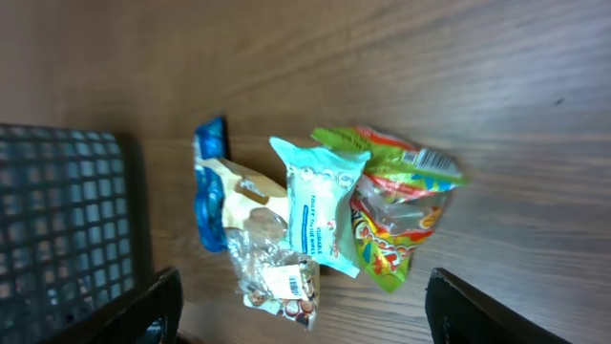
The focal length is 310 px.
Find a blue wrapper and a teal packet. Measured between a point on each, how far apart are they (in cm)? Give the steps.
Blue wrapper: at (208, 138), depth ≈ 41.7 cm
Teal packet: at (323, 172), depth ≈ 24.9 cm
Difference in the image plane ≈ 15.0 cm
Depth difference = 41.7 − 24.9 = 16.8 cm
Total distance = √(difference in the image plane² + depth difference²) = √(15.0² + 16.8²) = 22.5 cm
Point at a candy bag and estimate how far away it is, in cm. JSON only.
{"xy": [410, 170], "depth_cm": 26.1}
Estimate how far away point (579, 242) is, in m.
0.23
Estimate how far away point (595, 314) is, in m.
0.23
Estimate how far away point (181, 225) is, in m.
0.52
